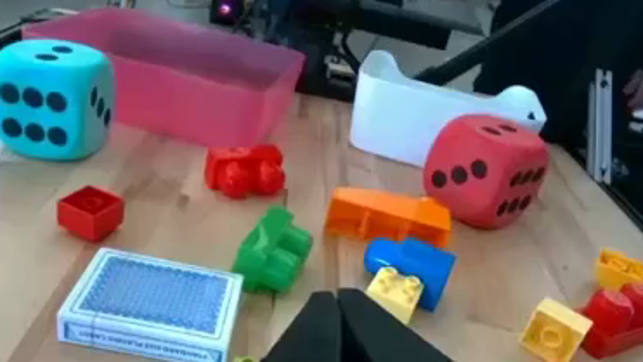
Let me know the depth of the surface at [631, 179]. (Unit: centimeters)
The scene depth at the surface at [631, 179] is 80.2 cm.
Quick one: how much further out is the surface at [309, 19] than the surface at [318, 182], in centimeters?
Subtracting the depth of the surface at [318, 182] from that of the surface at [309, 19] gives 19.7 cm.
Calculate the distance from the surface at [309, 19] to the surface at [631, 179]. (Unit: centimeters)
The straight-line distance between the surface at [309, 19] and the surface at [631, 179] is 49.4 cm.
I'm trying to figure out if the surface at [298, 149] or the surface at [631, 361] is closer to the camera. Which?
Weighing the surface at [298, 149] against the surface at [631, 361] for camera distance, the nearer is the surface at [631, 361].
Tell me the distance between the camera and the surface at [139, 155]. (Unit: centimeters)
From the viewpoint of this photo, the surface at [139, 155] is 49.6 cm away.
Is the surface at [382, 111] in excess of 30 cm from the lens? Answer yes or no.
yes
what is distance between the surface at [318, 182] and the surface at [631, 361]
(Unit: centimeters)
A string stretched from the surface at [318, 182] to the surface at [631, 361] would measure 28.1 cm.
